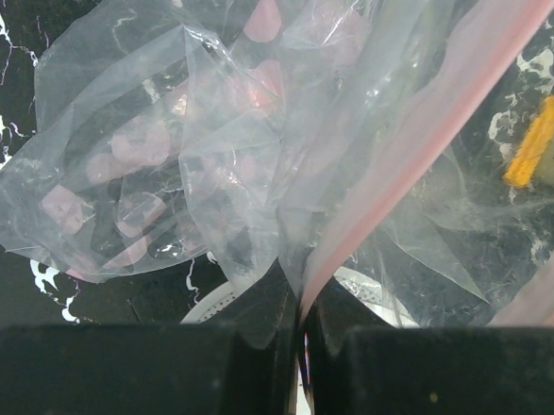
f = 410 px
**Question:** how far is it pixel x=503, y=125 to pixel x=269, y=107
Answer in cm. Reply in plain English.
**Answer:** Looks like 17.0cm.

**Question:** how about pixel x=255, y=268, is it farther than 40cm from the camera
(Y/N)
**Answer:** N

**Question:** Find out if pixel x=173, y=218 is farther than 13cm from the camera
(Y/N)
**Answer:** Y

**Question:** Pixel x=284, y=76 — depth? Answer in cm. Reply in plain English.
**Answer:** I'd say 24.3cm.

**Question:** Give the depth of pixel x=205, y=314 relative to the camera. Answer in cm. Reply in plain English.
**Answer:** About 27.5cm from the camera.

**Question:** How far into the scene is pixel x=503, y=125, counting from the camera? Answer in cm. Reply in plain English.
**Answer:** About 28.0cm from the camera.

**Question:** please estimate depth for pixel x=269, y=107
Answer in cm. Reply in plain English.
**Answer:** Looks like 24.4cm.

